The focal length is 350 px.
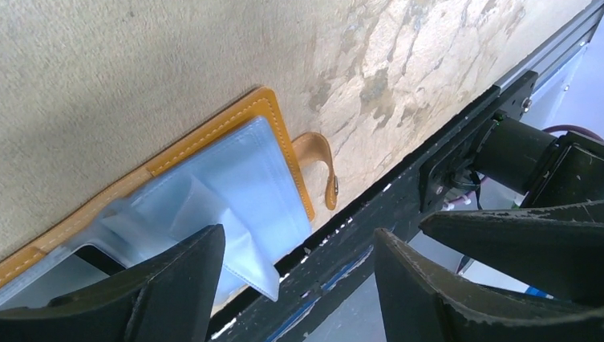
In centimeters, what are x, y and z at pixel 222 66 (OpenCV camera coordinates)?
(-3.0, -3.9, 13.2)

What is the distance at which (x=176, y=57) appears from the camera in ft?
0.39

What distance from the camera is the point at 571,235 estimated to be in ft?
0.35

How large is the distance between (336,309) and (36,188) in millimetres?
282

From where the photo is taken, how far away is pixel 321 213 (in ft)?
0.77

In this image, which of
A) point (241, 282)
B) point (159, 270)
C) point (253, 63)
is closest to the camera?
point (159, 270)

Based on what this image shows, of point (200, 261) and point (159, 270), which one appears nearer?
point (159, 270)

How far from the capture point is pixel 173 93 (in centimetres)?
12.5

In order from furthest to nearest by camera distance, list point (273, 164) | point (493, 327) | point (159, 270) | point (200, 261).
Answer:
point (273, 164), point (200, 261), point (159, 270), point (493, 327)

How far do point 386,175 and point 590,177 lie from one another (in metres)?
0.16

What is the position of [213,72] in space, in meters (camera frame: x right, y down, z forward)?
(-0.033, -0.037, 0.131)

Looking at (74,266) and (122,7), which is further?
(74,266)

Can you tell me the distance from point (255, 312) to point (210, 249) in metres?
0.13

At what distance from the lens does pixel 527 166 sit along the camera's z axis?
305 millimetres

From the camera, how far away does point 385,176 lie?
282 millimetres

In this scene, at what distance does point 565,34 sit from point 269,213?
1.457 ft

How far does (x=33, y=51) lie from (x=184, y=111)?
0.05 meters

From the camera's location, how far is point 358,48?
177mm

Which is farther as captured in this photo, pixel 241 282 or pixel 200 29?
pixel 241 282

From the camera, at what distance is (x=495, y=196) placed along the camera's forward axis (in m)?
0.36

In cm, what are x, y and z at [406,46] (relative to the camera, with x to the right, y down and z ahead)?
(6.2, -7.4, 20.4)

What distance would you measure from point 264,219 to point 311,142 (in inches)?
1.89

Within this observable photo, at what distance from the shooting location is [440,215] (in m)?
0.13
